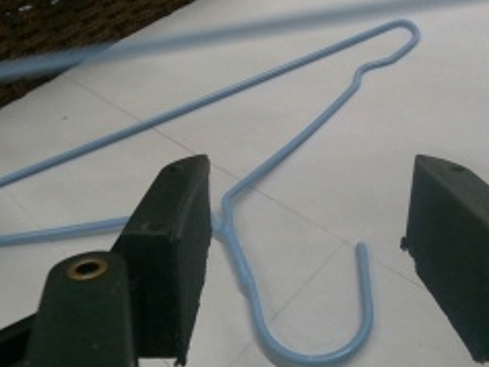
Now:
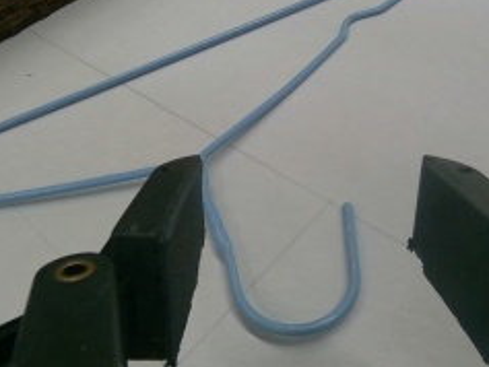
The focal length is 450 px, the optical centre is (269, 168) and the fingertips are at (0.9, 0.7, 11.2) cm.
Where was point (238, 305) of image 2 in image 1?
[260, 336]
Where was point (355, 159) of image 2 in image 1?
[369, 201]
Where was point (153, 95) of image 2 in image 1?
[180, 139]
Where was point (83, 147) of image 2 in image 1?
[116, 187]
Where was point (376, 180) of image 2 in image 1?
[388, 221]
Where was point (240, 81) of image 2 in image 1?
[261, 126]
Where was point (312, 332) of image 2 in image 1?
[329, 363]
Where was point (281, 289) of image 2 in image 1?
[300, 323]
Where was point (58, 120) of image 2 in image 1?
[92, 161]
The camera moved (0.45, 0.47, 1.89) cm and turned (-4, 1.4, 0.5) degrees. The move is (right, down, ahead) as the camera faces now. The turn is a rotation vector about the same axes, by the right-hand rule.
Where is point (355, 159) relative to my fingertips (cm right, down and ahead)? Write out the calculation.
Same point in image 1: (369, 201)
Lens distortion: small
Corrected for the turn = (369, 201) rotated by (4, -1.4, -0.5) degrees = (357, 169)
Shift in y = 169 - 159 = 10 px
Pixels from centre = 169 - 168 = 1 px
Depth = (focal length × move down - pixels from centre × move ahead) / shift = (450 × 0.47 - 1 × 1.89) / 10 = (211.5 - 1.89) / 10 = 209.61 / 10 = 21.0 cm
Right of the camera = (x - centre x) × depth / focal length = (355 - 269) × 21.0 / 450 = 4.0 cm
Down from the camera = (y - centre y) × depth / focal length = (159 - 168) × 21.0 / 450 = -0.4 cm
Offset = (right, down, depth) - fingertips = (4.0, -0.4, 21.0) - (0.9, 0.7, 11.2) = (3.1, -1.1, 9.8) cm
If I closed now, would that point be between the fingertips? no
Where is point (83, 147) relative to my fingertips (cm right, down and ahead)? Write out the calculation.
Same point in image 1: (116, 187)
Lens distortion: small
Corrected for the turn = (116, 187) rotated by (4, -1.4, -0.5) degrees = (104, 157)
Shift in x = 104 - 83 = 21 px
Pixels from centre = 104 - 269 = -165 px
Depth = (focal length × move right - pixels from centre × move ahead) / shift = (450 × 0.45 - (-165) × 1.89) / 21 = (202.5 - (-311.85)) / 21 = 514.35 / 21 = 24.5 cm
Right of the camera = (x - centre x) × depth / focal length = (83 - 269) × 24.5 / 450 = -10.1 cm
Down from the camera = (y - centre y) × depth / focal length = (147 - 168) × 24.5 / 450 = -1.1 cm
Offset = (right, down, depth) - fingertips = (-10.1, -1.1, 24.5) - (0.9, 0.7, 11.2) = (-11.0, -1.8, 13.3) cm
If I closed now, would that point be between the fingertips? no
